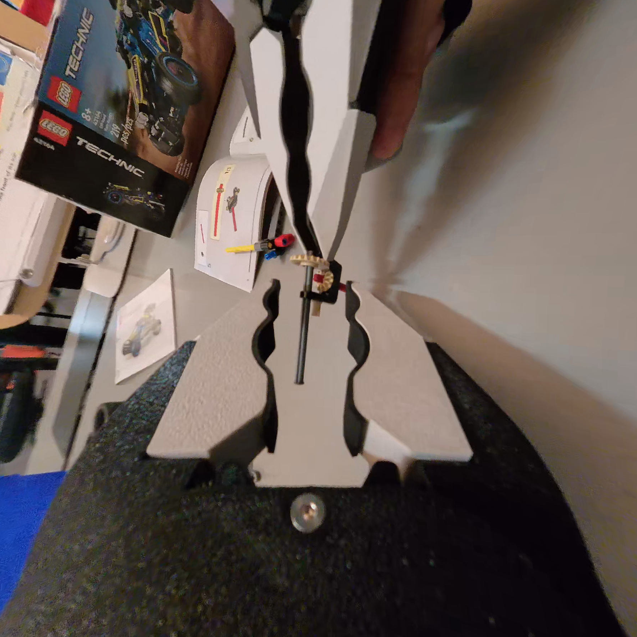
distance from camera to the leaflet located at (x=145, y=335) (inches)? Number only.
13.5

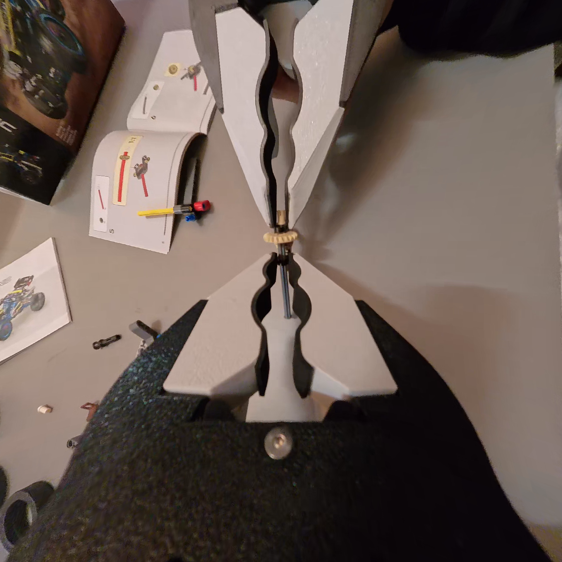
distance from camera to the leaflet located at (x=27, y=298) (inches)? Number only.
9.8

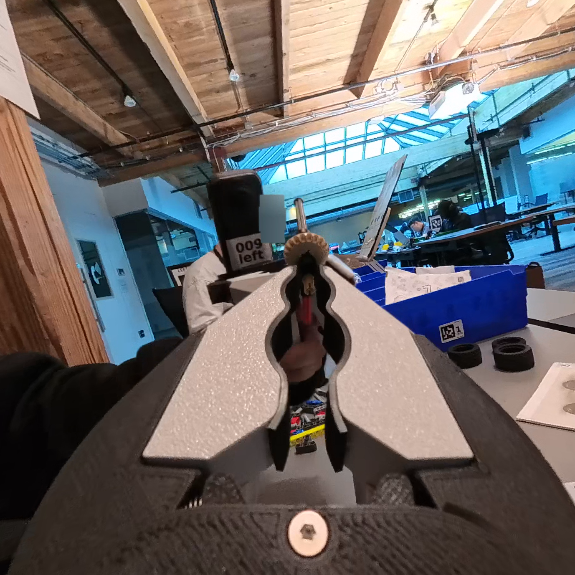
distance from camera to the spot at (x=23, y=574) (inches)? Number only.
1.9

